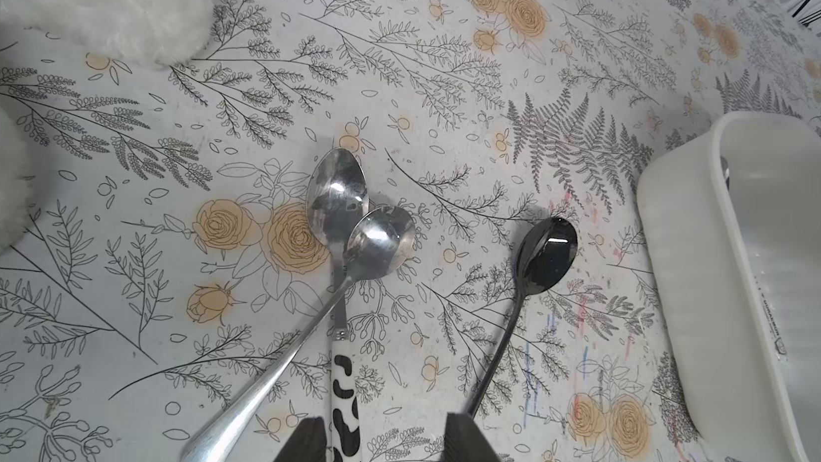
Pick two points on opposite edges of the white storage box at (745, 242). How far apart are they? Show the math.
Physical size ≈ 22.8 cm
Edge pixels: (745, 112), (745, 460)
Size in pixels = 460 − 112 = 348 px
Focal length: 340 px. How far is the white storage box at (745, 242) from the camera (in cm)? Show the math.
Depth = focal length × physical size / size in pixels = 340 × 22.8 / 348 = 22.3 cm
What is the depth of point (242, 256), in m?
0.182
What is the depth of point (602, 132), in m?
0.288
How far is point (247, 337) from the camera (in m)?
0.175
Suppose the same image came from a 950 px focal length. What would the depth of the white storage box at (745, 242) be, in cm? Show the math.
Depth = focal length × physical size / size in pixels = 950 × 22.8 / 348 = 62.2 cm
